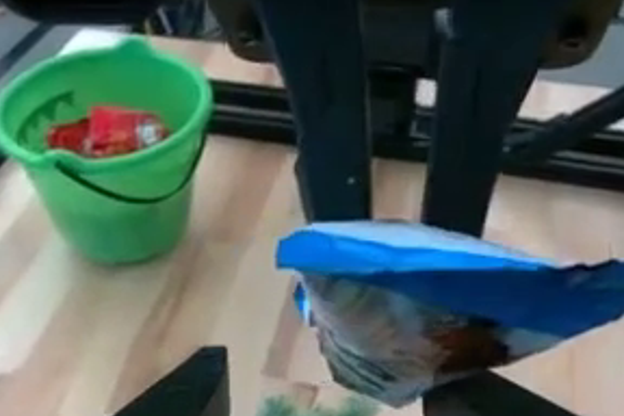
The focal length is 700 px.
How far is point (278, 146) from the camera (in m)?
0.717
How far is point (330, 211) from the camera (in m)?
0.113
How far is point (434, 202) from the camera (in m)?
0.109
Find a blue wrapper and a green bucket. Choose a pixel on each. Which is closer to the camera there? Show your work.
Blue wrapper: pixel (430, 304), depth ≈ 7.6 cm
Green bucket: pixel (118, 198), depth ≈ 50.6 cm
Depths: 7.6 < 50.6
Closer to the camera: blue wrapper
